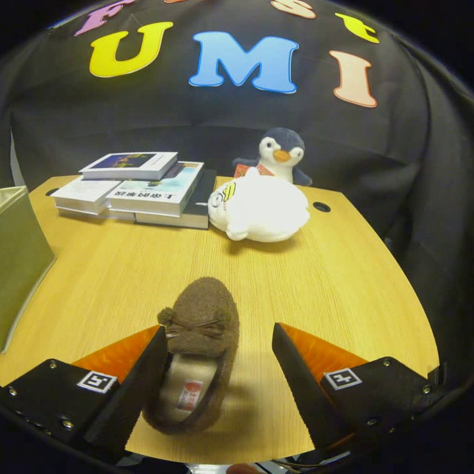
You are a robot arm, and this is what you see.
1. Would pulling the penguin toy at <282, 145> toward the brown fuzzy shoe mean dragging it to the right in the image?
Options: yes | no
no
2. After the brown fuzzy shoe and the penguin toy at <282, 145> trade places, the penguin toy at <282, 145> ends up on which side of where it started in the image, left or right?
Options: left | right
left
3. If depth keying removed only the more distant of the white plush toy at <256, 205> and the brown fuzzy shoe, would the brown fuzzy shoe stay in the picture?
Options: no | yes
yes
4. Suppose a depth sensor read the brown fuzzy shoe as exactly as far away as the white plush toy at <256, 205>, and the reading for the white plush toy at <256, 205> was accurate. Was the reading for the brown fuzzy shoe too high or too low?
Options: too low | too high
too high
